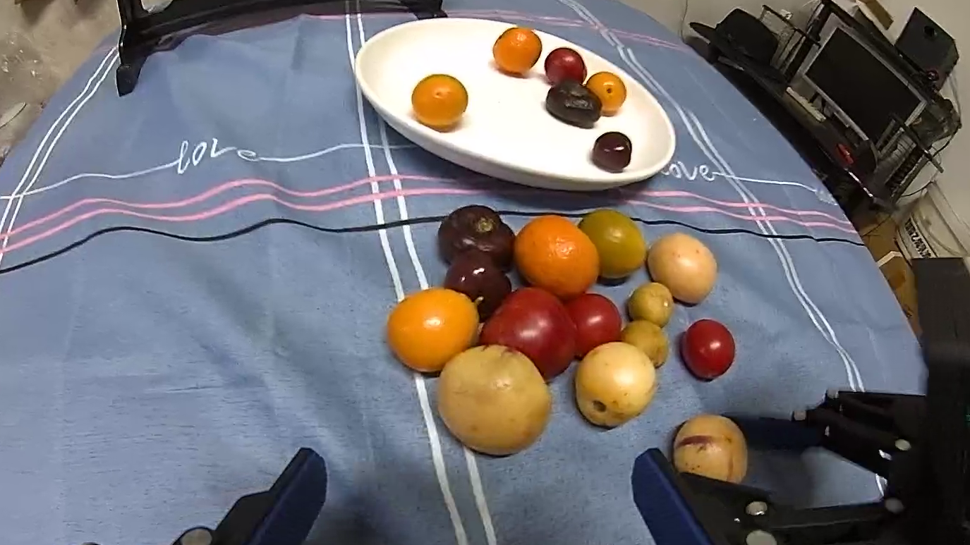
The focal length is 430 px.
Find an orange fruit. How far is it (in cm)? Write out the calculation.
Pixel: (557, 256)
Edges: (525, 225), (588, 288)
Size in the image = √((588 - 525)² + (288 - 225)²) = 89 px
Real size ≈ 4.3 cm
Distance = focal length · real size / size in the image = 430 · 4.3 / 89 = 20.8 cm
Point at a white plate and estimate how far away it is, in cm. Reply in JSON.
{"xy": [506, 136], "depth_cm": 28.6}
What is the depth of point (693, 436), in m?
0.180
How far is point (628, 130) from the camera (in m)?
0.326
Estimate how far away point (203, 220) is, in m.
0.206
